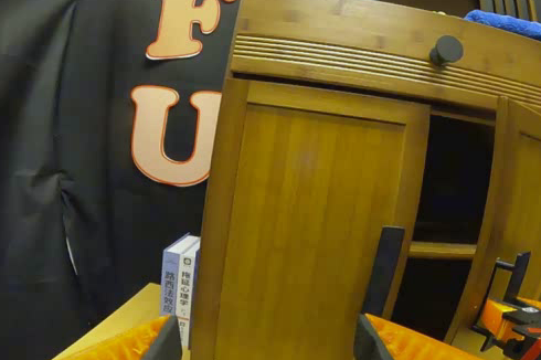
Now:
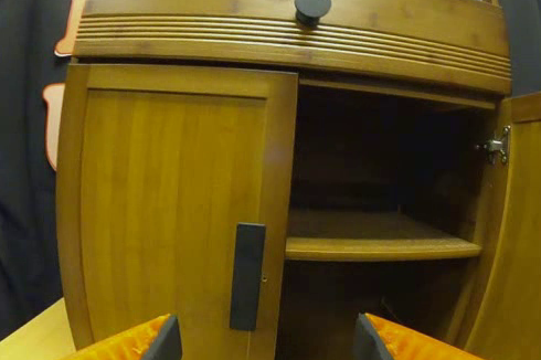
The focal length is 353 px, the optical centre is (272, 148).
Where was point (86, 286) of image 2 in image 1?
[224, 280]
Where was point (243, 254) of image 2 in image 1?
[384, 253]
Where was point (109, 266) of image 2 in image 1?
[251, 264]
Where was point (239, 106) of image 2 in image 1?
[382, 129]
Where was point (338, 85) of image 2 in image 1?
[457, 116]
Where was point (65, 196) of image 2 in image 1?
[216, 198]
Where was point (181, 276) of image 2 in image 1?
[318, 273]
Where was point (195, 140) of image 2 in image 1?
[346, 156]
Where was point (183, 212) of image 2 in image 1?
[329, 217]
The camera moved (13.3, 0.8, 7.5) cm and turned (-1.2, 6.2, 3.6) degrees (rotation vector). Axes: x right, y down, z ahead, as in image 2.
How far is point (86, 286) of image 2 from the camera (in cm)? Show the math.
Match in image 1: (224, 280)
Lens distortion: too large to triangulate
Depth by eye ≈ 37.5 cm
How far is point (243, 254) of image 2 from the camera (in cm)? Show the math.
Match in image 1: (384, 253)
Lens distortion: too large to triangulate
Depth by eye ≈ 35.2 cm
